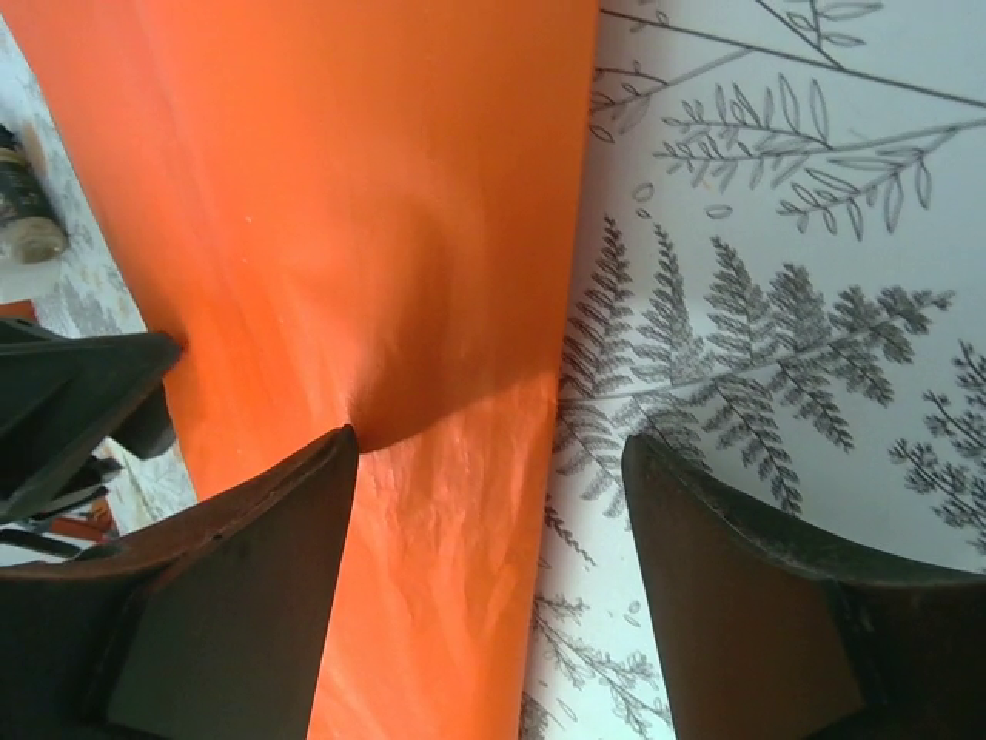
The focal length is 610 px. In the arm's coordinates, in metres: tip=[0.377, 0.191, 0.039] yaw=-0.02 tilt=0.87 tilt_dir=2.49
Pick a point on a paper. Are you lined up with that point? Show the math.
Paper: pixel (338, 201)
Where the gripper would land, going straight down: (539, 419)
Offset right in the picture ≈ -0.067 m
Offset up in the picture ≈ 0.052 m
Picture right, in the arm's axes = (cos(yaw), sin(yaw)) = (cos(-0.02), sin(-0.02)) = (1.000, -0.020)
Picture up, in the arm's axes = (-sin(yaw), cos(yaw)) = (0.020, 1.000)
Move = offset right · picture right + offset up · picture up = -0.067 · (1.000, -0.020) + 0.052 · (0.020, 1.000) = (-0.066, 0.053) m
Target = tip + move = (0.377, 0.191) + (-0.066, 0.053) = (0.311, 0.244) m
Length of the move = √((-0.066)² + 0.053²) = 0.085 m
Lined up (within 0.02 m)? 0.085 ≥ 0.02, so no
